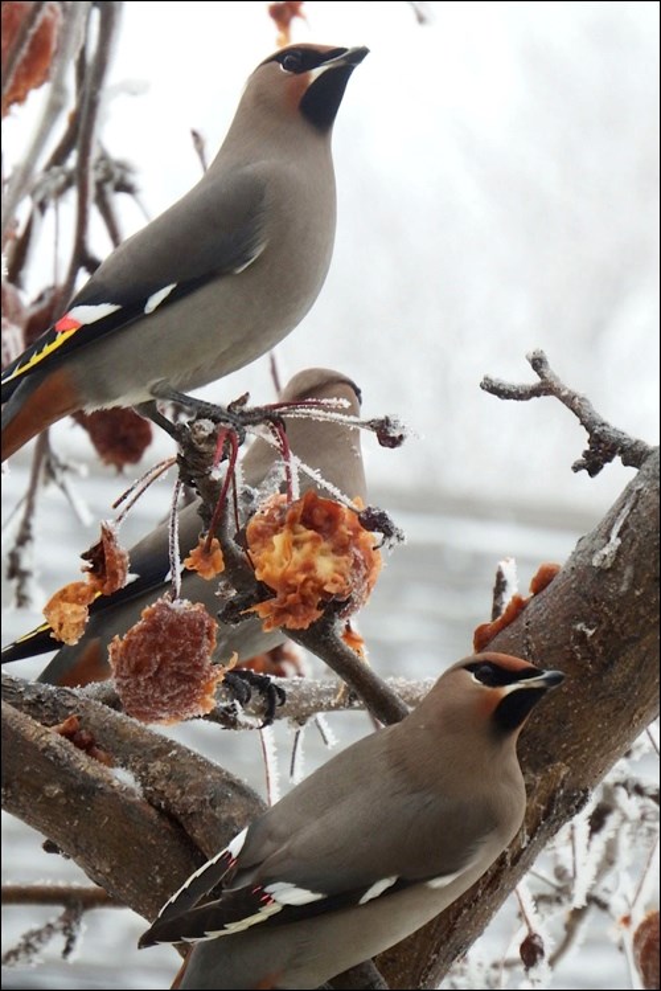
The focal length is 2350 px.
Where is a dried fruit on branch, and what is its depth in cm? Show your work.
Location: (310, 560)
Endpoints: (276, 495), (341, 615)
Apparent span = sqrt((341 - 276)**2 + (615 - 495)**2) = 136 px
Real span ~ 3.8 cm
Distance = focal length * real span / apparent span = 2350 * 3.8 / 136 = 65.7 cm
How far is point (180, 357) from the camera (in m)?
0.79
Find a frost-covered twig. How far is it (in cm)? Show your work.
Location: (582, 410)
Endpoints: (485, 376), (640, 466)
Apparent span = sqrt((640 - 485)**2 + (466 - 376)**2) = 179 px
Real span ~ 5.2 cm
Distance = focal length * real span / apparent span = 2350 * 5.2 / 179 = 68.3 cm
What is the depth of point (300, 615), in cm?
65.6
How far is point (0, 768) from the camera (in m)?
0.72
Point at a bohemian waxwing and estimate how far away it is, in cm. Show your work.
Location: (362, 839)
Endpoints: (176, 986), (561, 680)
Apparent span = sqrt((561 - 176)**2 + (986 - 680)**2) = 492 px
Real span ~ 14.4 cm
Distance = focal length * real span / apparent span = 2350 * 14.4 / 492 = 68.8 cm
